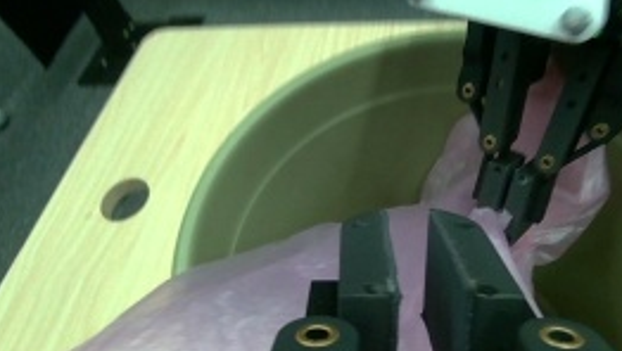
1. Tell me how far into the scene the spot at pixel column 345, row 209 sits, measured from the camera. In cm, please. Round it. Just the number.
30
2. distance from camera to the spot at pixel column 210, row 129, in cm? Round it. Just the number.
54
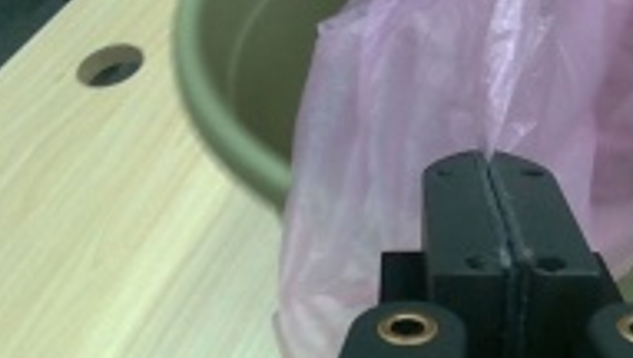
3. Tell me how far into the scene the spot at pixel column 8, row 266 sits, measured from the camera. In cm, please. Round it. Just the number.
44
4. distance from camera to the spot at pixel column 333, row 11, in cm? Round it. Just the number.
31
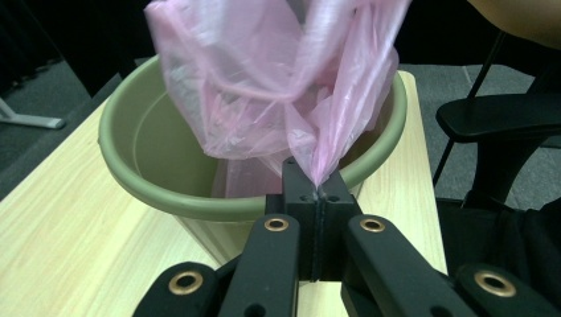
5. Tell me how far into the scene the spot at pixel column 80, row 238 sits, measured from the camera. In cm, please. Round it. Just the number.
36
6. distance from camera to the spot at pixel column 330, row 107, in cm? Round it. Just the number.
11
